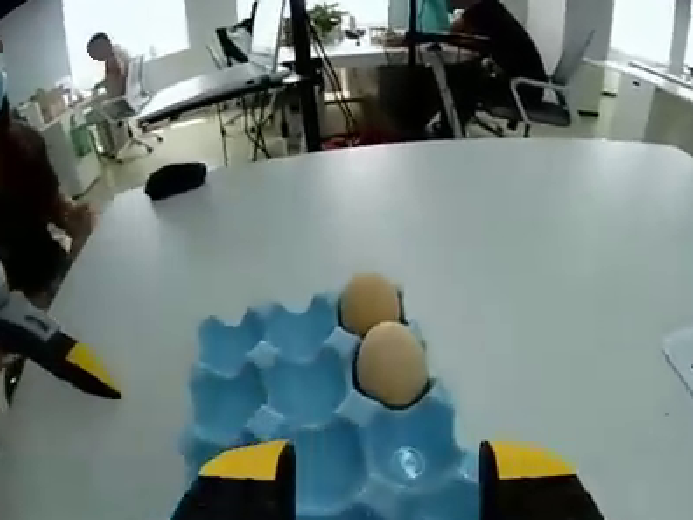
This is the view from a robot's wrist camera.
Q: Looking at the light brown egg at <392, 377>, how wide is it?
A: I'd estimate 3.7 centimeters.
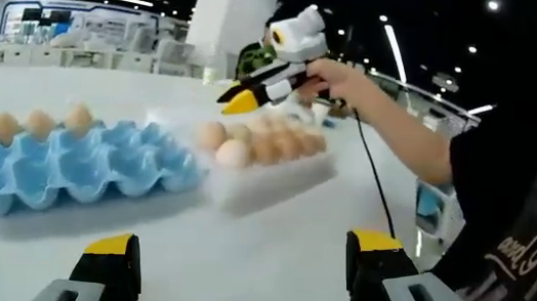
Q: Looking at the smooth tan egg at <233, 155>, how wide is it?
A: I'd estimate 3.6 centimeters.
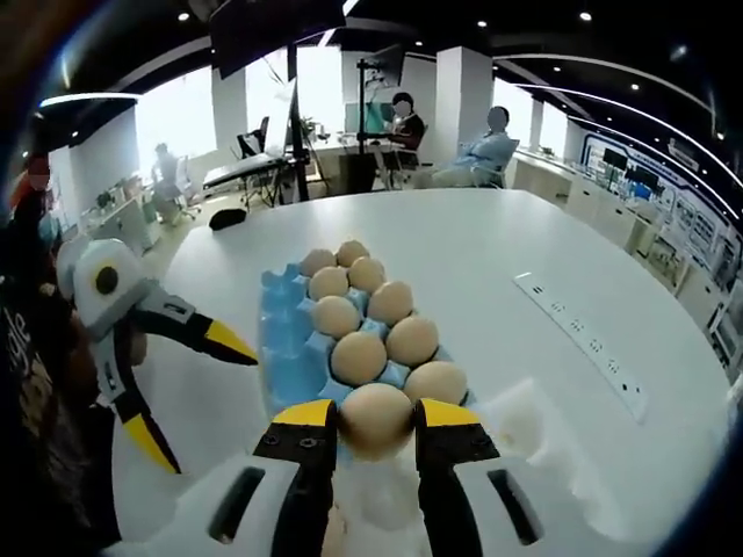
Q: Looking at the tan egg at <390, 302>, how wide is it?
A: I'd estimate 3.9 centimeters.
